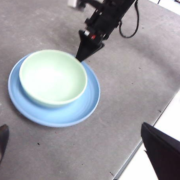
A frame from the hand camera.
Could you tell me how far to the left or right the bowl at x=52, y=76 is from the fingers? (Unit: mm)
left 59mm
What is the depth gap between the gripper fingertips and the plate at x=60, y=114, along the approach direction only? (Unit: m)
0.244m
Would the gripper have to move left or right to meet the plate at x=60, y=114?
left
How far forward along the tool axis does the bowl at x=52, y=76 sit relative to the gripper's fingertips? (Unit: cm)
32.0cm
